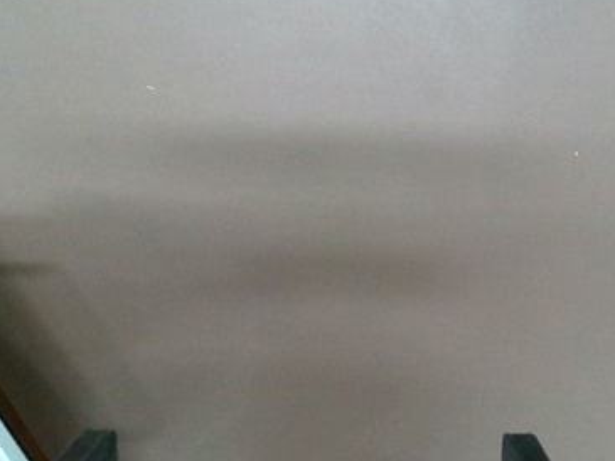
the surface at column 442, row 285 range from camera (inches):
21.8
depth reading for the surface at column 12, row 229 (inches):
22.4
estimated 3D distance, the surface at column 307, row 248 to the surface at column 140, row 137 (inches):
6.4
